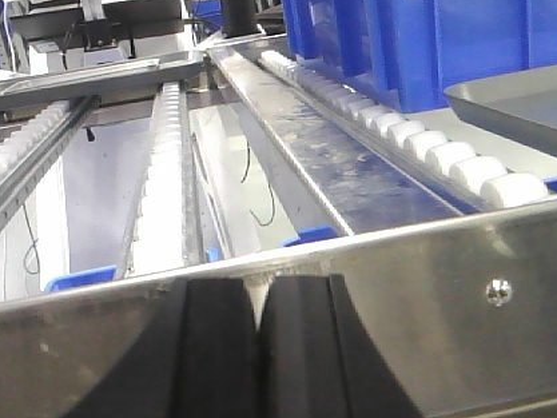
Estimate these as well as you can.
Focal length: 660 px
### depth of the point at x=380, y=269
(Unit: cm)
20.9 cm.

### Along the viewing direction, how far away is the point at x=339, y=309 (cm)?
10.5 cm.

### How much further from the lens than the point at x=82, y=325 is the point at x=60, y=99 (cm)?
68.7 cm.

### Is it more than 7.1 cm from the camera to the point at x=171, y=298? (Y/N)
Y.

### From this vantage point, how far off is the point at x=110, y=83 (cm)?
87.8 cm.

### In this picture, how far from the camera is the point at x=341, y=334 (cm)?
9.8 cm.

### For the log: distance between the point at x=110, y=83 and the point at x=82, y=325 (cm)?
73.6 cm.

